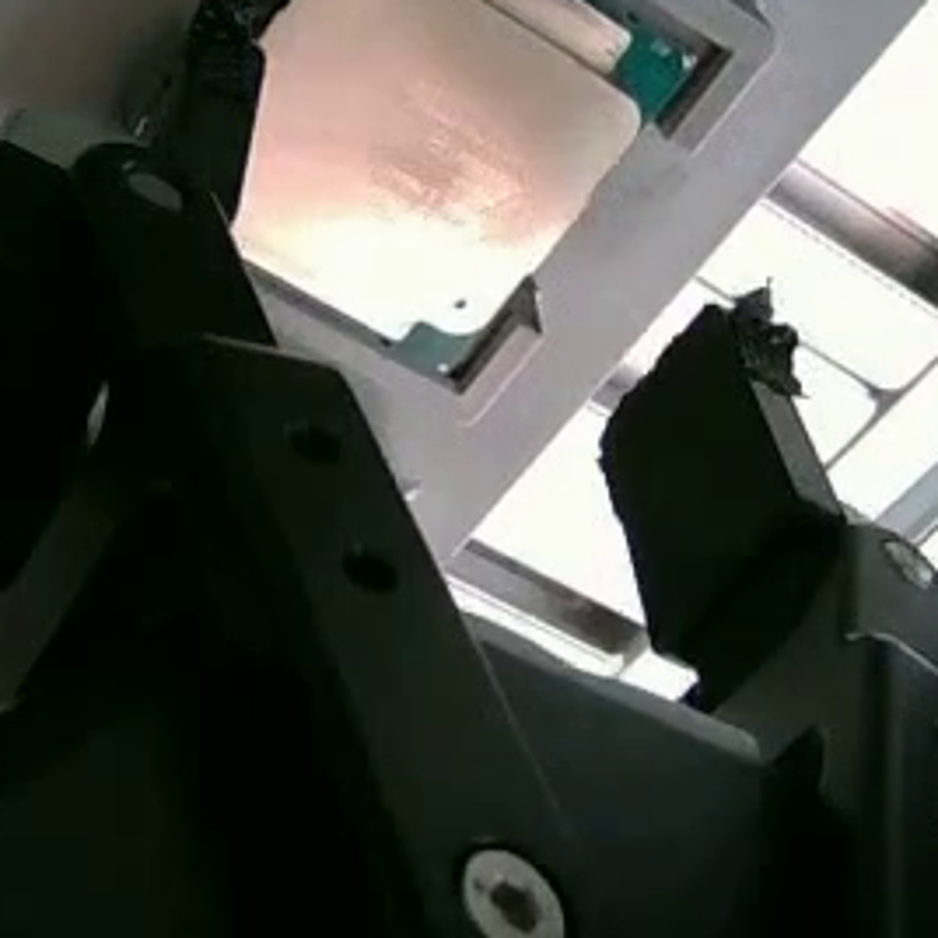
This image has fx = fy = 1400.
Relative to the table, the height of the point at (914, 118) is 0.0 in.
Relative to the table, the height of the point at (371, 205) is 0.8 in.
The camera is 6.5 in above the table.
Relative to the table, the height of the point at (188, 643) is 4.3 in.
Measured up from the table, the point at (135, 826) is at 4.9 in.
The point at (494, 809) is 4.8 in above the table.
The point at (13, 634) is 3.7 in above the table.
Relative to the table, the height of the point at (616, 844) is 4.7 in.
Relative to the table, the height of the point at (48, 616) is 3.8 in.
